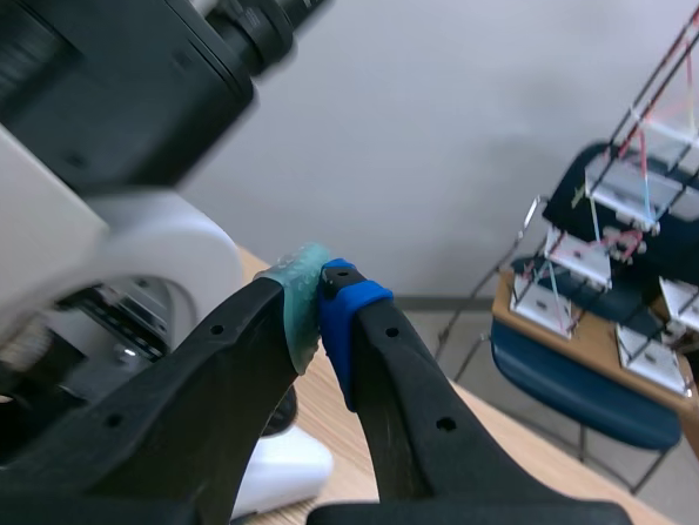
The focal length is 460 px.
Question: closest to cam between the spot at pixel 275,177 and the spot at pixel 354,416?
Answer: the spot at pixel 354,416

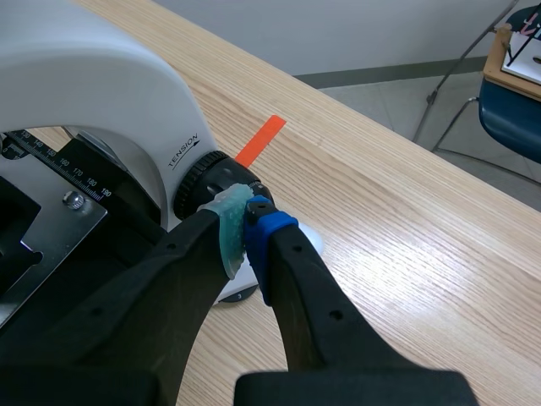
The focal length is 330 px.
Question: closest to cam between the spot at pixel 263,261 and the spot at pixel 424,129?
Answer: the spot at pixel 263,261

